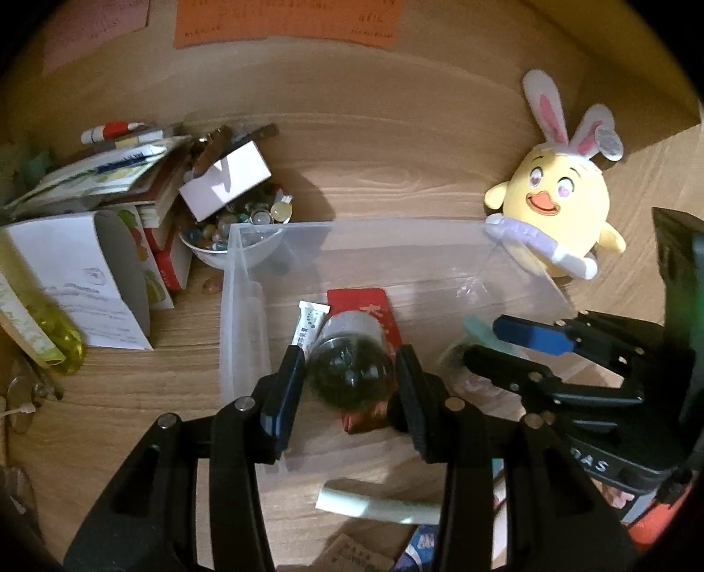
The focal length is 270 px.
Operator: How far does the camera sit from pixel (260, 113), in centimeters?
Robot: The camera is 21.1 cm from pixel (260, 113).
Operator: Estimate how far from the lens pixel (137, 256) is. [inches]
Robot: It's 6.4 in away.
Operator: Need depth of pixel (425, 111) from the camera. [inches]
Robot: It's 9.8 in away.
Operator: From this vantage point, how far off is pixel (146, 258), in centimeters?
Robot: The camera is 16.9 cm from pixel (146, 258).
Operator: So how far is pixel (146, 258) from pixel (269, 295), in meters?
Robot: Around 0.113 m.
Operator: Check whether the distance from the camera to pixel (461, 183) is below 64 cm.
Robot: yes
